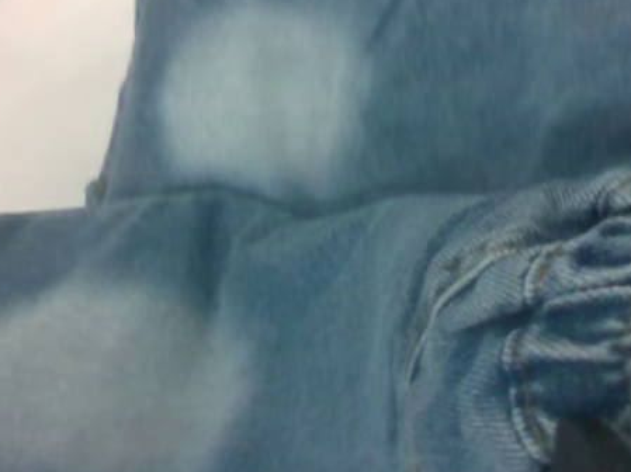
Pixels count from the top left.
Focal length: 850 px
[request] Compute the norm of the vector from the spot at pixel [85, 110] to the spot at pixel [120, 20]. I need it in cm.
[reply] 7.2 cm
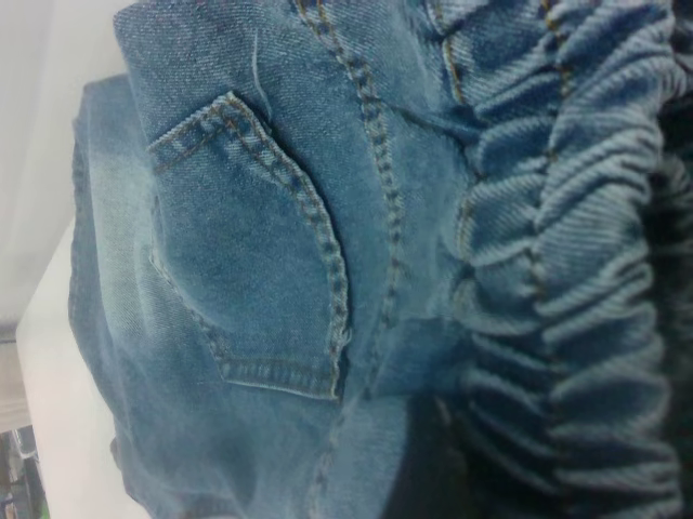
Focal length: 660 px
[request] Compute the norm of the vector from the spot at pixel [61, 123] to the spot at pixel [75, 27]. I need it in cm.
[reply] 12.9 cm
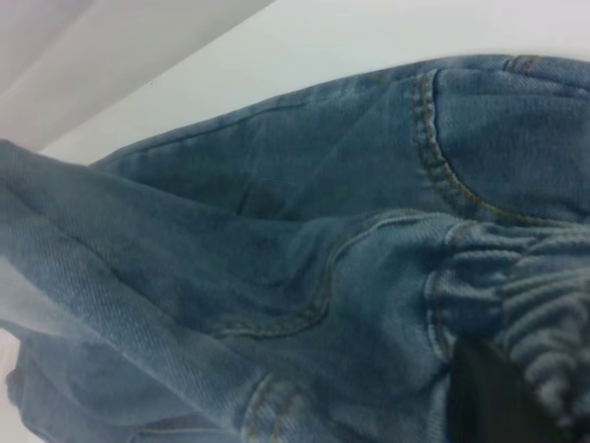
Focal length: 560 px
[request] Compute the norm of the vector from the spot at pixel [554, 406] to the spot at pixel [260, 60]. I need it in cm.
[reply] 30.4 cm
